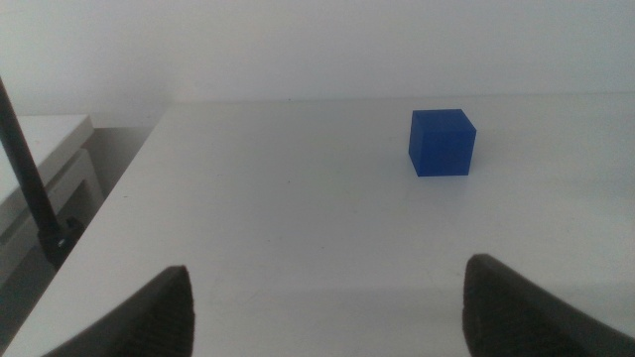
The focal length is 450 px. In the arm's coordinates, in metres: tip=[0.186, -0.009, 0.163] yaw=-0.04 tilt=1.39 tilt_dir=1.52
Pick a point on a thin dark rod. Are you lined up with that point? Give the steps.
Thin dark rod: at (36, 193)
Going straight down, the gripper lands: below the picture
Offset right in the picture ≈ -0.282 m
Offset up in the picture ≈ 0.293 m
Picture right, in the arm's axes = (cos(yaw), sin(yaw)) = (cos(-0.04), sin(-0.04)) = (0.999, -0.040)
Picture up, in the arm's axes = (-sin(yaw), cos(yaw)) = (0.040, 0.999)
Move = offset right × picture right + offset up × picture up = -0.282 × (0.999, -0.040) + 0.293 × (0.040, 0.999) = (-0.270, 0.304) m
Goal = tip + move = (0.186, -0.009) + (-0.270, 0.304) = (-0.084, 0.295) m
Distance to move = √((-0.270)² + 0.304²) = 0.407 m
Lined up (within 0.02 m)? 0.407 ≥ 0.02, so no
